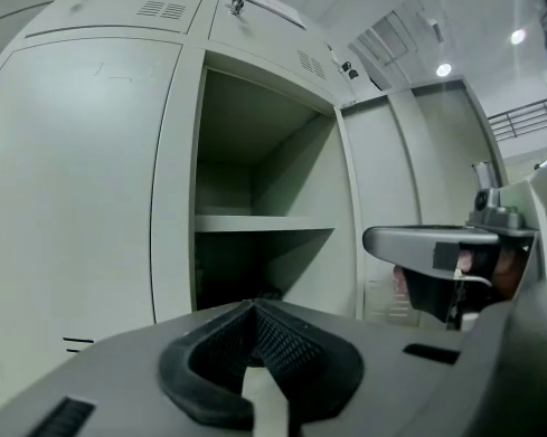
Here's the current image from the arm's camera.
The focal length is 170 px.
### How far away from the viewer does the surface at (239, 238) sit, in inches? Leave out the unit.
21.8

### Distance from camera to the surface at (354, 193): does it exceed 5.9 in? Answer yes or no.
yes

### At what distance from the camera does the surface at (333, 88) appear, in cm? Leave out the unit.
29.7

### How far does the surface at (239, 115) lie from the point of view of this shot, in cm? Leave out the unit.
29.9

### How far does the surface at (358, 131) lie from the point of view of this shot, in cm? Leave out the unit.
27.5

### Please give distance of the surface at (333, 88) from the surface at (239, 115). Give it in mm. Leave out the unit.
208

